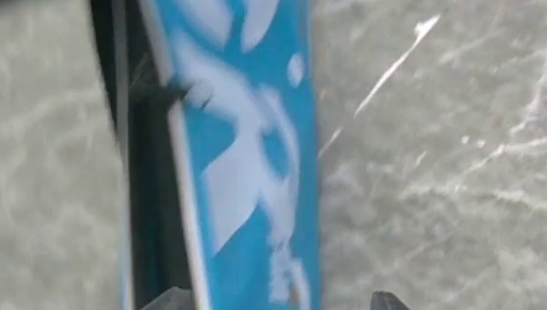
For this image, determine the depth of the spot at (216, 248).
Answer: Approx. 22.5 cm.
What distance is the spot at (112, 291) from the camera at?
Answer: Approx. 38.3 cm.
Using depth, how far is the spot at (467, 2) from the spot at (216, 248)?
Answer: Approx. 32.2 cm.
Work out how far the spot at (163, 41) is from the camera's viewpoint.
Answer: Approx. 23.9 cm.
